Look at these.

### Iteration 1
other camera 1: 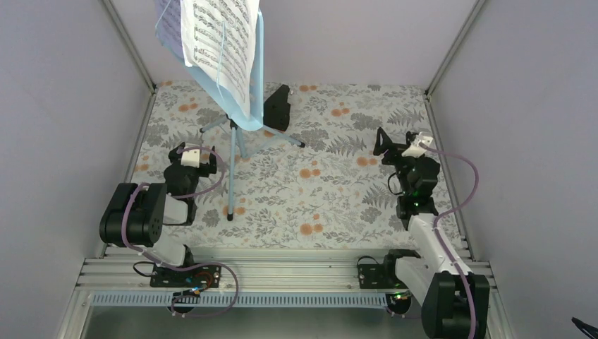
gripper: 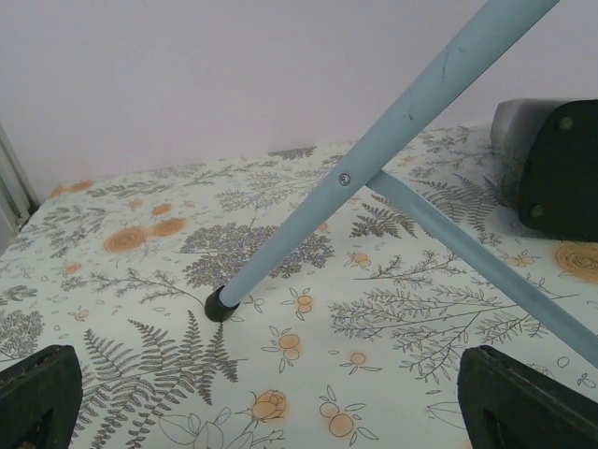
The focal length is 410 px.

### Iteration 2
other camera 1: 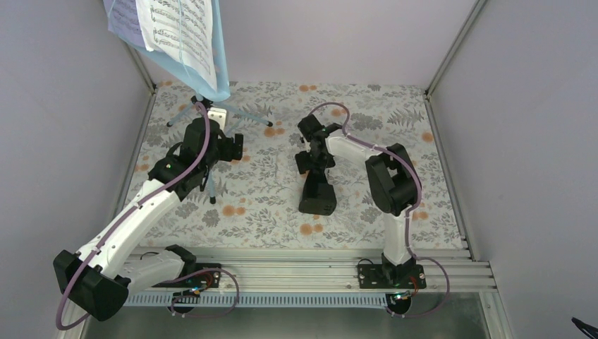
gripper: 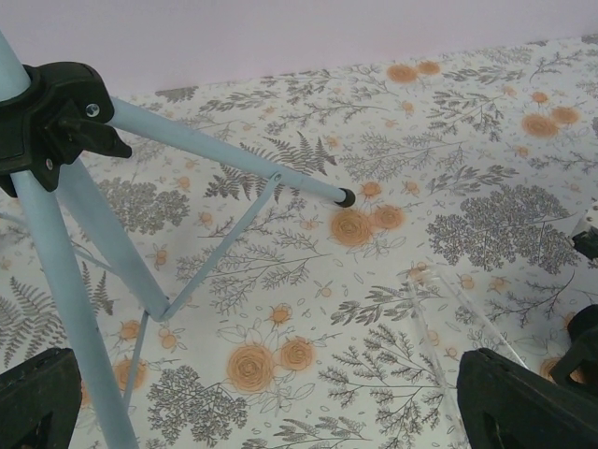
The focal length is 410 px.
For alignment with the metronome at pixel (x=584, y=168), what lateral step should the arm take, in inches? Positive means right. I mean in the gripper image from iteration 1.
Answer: 8
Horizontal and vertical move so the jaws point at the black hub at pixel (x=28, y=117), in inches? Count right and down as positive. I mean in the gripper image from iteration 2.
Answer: [-3, -2]
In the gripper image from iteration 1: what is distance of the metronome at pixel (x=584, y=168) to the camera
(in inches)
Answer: 10
